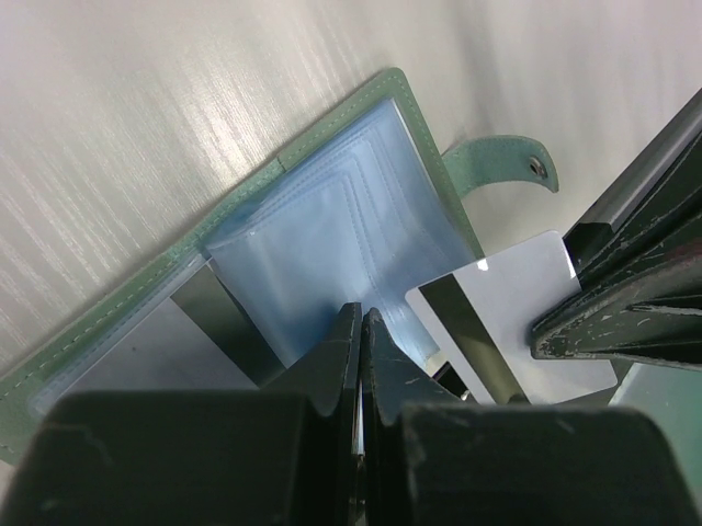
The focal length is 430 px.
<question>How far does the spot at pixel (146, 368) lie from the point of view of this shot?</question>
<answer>11.2 cm</answer>
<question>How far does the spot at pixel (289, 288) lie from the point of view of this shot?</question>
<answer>13.1 cm</answer>
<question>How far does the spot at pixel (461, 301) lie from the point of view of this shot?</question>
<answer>14.7 cm</answer>
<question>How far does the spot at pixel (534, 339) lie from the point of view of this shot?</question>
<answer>15.2 cm</answer>
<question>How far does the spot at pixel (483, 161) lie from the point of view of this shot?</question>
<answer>18.1 cm</answer>
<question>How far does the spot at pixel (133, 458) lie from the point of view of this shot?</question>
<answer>3.1 cm</answer>
